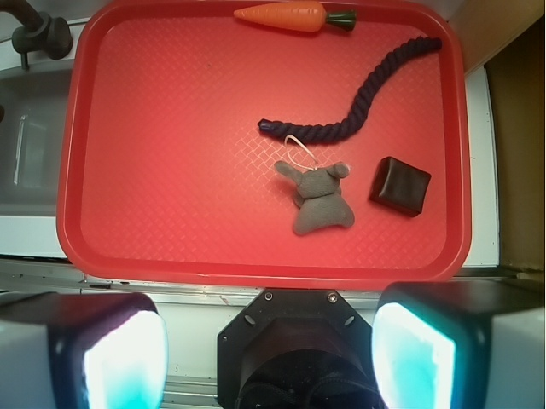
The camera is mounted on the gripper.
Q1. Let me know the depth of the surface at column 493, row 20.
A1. Depth: 22.3 centimeters.

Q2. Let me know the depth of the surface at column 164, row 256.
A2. Depth: 28.6 centimeters.

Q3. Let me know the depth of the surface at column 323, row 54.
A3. Depth: 29.3 centimeters.

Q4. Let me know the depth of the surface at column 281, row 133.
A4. Depth: 28.4 centimeters.

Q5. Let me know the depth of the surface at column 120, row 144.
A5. Depth: 29.4 centimeters.

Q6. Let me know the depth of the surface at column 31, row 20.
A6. Depth: 26.4 centimeters.

